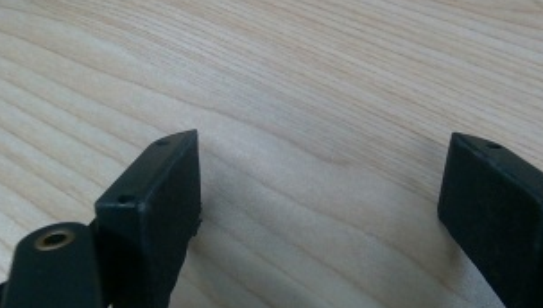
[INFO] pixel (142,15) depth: 14cm
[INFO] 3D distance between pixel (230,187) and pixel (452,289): 6cm
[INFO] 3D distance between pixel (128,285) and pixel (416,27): 12cm
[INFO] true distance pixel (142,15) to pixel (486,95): 12cm
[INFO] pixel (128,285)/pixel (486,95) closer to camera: pixel (128,285)
